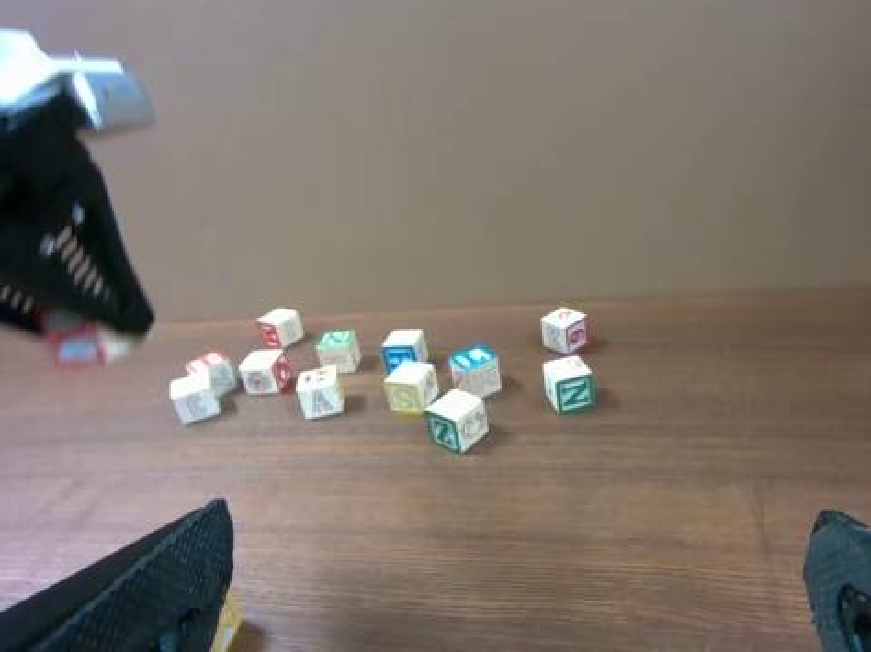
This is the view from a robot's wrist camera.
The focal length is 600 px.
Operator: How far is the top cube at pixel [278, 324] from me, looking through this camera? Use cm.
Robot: Around 60.2cm.
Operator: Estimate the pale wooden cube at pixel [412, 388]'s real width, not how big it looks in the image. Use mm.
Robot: I'd estimate 43mm.
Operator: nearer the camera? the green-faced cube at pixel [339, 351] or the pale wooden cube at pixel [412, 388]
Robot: That's the pale wooden cube.
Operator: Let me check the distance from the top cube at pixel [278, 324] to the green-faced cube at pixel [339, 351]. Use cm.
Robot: That's roughly 10.5cm.
